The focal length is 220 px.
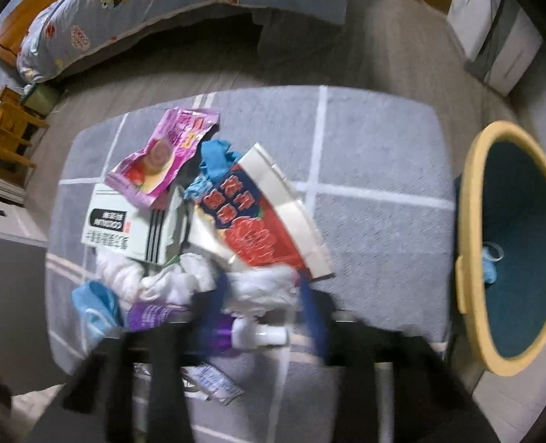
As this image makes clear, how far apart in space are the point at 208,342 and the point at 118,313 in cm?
17.4

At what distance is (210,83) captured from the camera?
507 mm

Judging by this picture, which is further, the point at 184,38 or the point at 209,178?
the point at 184,38

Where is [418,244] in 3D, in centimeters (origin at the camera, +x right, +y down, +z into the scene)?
(11.2, 1.7, 14.6)

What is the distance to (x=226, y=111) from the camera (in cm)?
20.0

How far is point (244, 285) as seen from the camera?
12.3 centimetres

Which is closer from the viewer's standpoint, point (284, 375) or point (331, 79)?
point (284, 375)

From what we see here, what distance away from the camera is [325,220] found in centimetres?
16.5

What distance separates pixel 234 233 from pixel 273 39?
54.5 cm

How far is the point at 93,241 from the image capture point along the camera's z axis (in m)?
0.177

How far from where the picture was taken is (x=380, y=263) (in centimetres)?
15.0

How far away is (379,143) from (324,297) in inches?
5.56

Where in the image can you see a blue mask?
[490,263]

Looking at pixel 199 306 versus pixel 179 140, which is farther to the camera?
pixel 179 140

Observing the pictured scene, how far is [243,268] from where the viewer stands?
0.132m

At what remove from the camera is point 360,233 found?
0.158m

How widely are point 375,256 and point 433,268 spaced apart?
0.173 feet

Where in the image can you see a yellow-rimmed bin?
[514, 245]

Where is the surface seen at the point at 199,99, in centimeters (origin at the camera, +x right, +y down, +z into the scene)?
(-7.9, -13.4, 20.9)
